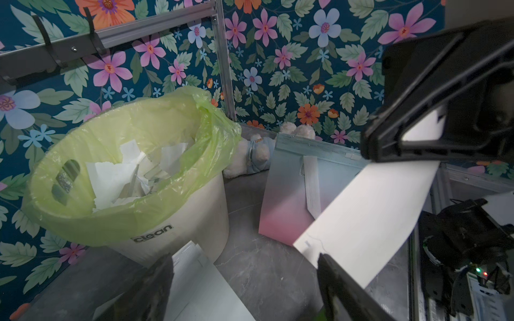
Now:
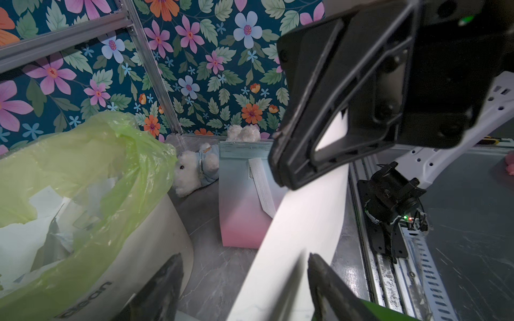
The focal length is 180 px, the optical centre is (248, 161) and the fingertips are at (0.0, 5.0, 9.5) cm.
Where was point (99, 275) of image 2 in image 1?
[167, 216]
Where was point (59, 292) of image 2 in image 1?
[141, 219]
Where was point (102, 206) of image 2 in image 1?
[172, 164]
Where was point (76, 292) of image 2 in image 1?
[150, 224]
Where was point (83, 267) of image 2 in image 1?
[161, 205]
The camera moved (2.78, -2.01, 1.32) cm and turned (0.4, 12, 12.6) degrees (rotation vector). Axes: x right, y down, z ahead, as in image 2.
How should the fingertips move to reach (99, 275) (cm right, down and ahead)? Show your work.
Match in image 1: (167, 216)
Lens distortion: small
Corrected for the turn = (167, 216) rotated by (-0.4, -12, -12.6) degrees = (133, 247)
Disparity in x = 133 - 99 = 34 px
Pixels from centre = 133 - 248 = -115 px
Depth = (focal length * move right - pixels from centre * move ahead) / disparity = (180 * 2.78 - (-115) * 1.32) / 34 = (500.4 - (-151.8)) / 34 = 652.2 / 34 = 19.2 cm
Right of the camera ~ -15.9 cm
Down from the camera ~ 11.5 cm
From the fingertips = (right, down, depth) - fingertips = (-15.9, 11.5, 19.2) - (0.0, 5.0, 9.5) = (-15.9, 6.5, 9.7) cm
Between the fingers? no
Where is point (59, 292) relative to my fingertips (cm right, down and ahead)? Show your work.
Match in image 1: (141, 219)
Lens distortion: small
Corrected for the turn = (141, 219) rotated by (-0.4, -12, -12.6) degrees = (101, 260)
Disparity in x = 101 - 59 = 42 px
Pixels from centre = 101 - 248 = -147 px
Depth = (focal length * move right - pixels from centre * move ahead) / disparity = (180 * 2.78 - (-147) * 1.32) / 42 = (500.4 - (-194.04)) / 42 = 694.44 / 42 = 16.5 cm
Right of the camera ~ -17.4 cm
Down from the camera ~ 11.3 cm
From the fingertips = (right, down, depth) - fingertips = (-17.4, 11.3, 16.5) - (0.0, 5.0, 9.5) = (-17.4, 6.3, 7.0) cm
Between the fingers? no
